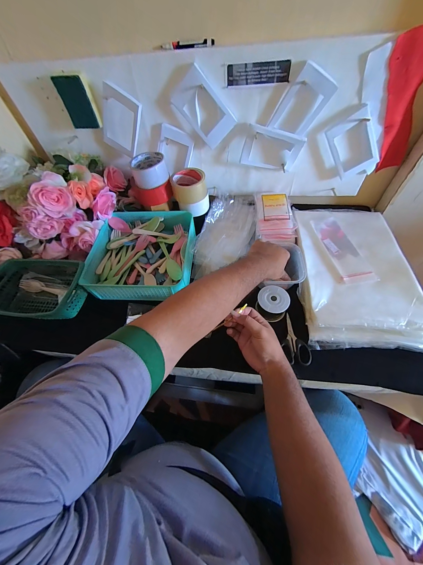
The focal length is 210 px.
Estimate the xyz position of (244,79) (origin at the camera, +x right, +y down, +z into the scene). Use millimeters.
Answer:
(71, -439, 463)

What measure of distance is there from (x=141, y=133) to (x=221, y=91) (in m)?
0.229

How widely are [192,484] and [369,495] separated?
762 millimetres

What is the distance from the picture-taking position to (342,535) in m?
0.236

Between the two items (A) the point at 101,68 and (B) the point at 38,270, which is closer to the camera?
(A) the point at 101,68

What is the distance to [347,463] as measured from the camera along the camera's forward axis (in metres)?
0.400

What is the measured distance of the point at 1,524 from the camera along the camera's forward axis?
0.430 ft

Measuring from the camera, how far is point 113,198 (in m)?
0.580

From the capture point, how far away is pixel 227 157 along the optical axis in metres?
0.587

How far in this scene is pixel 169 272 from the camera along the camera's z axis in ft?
1.741

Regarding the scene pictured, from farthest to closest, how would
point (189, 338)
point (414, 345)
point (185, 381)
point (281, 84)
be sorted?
point (185, 381) → point (281, 84) → point (414, 345) → point (189, 338)

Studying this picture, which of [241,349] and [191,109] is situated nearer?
[241,349]

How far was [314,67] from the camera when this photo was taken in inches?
16.68

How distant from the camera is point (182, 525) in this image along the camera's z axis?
0.798 ft

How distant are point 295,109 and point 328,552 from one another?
0.739 meters

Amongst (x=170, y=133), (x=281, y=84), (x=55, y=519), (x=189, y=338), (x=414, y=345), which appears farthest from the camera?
(x=170, y=133)

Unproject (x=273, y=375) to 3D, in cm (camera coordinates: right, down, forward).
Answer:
(11.0, 16.4, 37.8)

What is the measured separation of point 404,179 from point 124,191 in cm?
77.0

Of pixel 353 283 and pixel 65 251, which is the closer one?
pixel 353 283

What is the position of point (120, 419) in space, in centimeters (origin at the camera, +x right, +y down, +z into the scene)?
(-9.2, 13.9, 21.7)

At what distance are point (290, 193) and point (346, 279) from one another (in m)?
0.318

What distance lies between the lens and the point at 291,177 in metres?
0.611

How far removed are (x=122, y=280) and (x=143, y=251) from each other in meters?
0.096
